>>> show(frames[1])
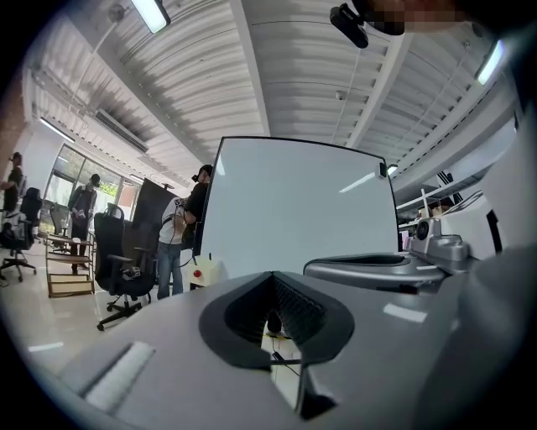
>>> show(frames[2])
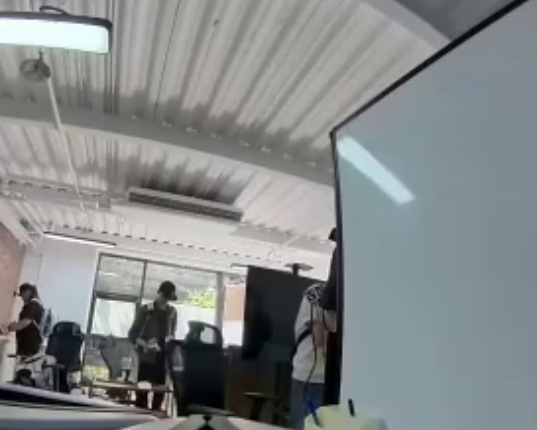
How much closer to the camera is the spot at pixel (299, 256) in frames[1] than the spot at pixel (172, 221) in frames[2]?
303.2 centimetres.
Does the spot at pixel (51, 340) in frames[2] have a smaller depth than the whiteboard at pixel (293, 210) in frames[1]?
Nope.
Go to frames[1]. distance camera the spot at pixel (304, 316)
7.1 centimetres.
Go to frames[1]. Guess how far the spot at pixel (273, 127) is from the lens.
185.2 centimetres.
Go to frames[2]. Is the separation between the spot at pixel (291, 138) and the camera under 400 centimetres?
Yep.
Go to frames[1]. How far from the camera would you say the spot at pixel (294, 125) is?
177.3 centimetres.
